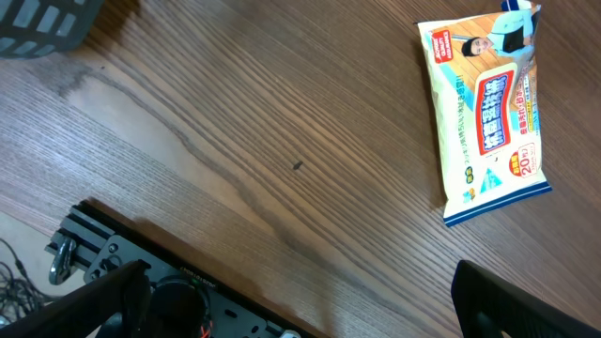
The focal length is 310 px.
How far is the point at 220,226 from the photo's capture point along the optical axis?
1.154 feet

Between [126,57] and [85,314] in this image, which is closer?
[85,314]

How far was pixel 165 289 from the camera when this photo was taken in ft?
1.082

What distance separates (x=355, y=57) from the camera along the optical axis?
325 millimetres

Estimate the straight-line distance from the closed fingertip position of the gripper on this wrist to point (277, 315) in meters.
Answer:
0.299

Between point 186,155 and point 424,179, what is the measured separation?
0.274 meters

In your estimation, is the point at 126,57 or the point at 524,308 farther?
the point at 126,57

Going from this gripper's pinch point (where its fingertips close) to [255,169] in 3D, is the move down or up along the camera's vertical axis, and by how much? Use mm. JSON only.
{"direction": "up", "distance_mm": 34}

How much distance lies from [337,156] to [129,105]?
0.228 m

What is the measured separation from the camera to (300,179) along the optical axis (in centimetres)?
34.7

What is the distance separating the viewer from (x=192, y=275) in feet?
1.083

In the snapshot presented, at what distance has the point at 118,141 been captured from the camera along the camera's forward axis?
0.322 meters

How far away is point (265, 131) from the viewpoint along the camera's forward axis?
33.3 cm

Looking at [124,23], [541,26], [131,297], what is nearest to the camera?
[131,297]

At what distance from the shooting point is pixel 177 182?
33.7cm

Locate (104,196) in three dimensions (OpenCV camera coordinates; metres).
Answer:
(-0.217, 0.029, 0.333)

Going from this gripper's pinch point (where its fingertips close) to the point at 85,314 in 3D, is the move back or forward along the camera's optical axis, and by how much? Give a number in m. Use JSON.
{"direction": "back", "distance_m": 0.026}

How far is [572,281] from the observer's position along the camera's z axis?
409 mm

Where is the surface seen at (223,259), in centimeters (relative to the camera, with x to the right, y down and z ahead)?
(-9.3, 10.6, 36.0)

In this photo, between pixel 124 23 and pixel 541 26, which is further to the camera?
pixel 541 26

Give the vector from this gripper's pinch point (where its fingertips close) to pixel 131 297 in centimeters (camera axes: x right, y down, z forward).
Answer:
(-4.8, 0.3, -0.8)

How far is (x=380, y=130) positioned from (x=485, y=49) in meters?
0.124

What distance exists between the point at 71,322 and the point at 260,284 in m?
0.323

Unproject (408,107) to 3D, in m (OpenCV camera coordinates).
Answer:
(0.119, -0.070, 0.341)

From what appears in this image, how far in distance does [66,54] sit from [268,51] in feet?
0.659

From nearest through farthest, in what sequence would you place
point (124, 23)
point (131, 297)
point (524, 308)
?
point (524, 308) < point (131, 297) < point (124, 23)

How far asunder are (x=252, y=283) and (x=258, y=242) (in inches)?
2.12
